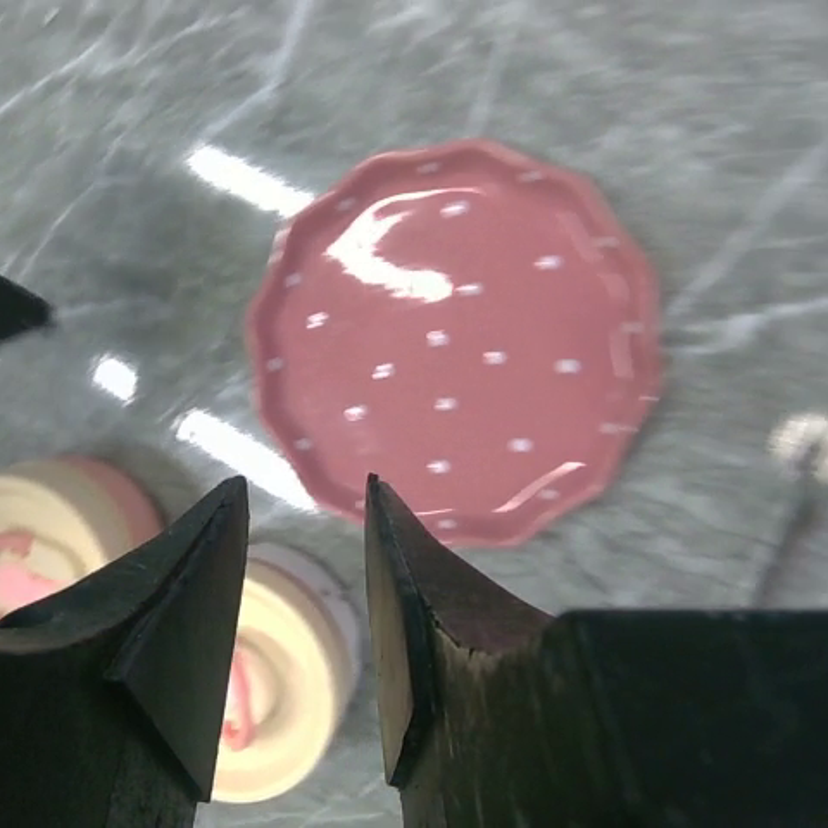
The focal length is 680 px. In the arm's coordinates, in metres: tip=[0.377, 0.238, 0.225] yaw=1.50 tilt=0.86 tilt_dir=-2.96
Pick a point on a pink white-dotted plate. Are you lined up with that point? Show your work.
Pink white-dotted plate: at (454, 314)
Going straight down, the gripper lands at: (432, 427)
Gap right in the picture ~ 0.011 m
Gap up in the picture ~ 0.056 m
Picture right, in the arm's axes = (cos(yaw), sin(yaw)) = (cos(1.50), sin(1.50)) = (0.071, 0.997)
Picture up, in the arm's axes = (-sin(yaw), cos(yaw)) = (-0.997, 0.071)
Move = gap right * picture right + gap up * picture up = 0.011 * (0.071, 0.997) + 0.056 * (-0.997, 0.071) = (-0.055, 0.015) m
Target = tip + move = (0.377, 0.238) + (-0.055, 0.015) = (0.322, 0.253) m
Length of the move = sqrt((-0.055)**2 + 0.015**2) = 0.057 m
Lined up (within 0.02 m)? 0.057 >= 0.02, so no
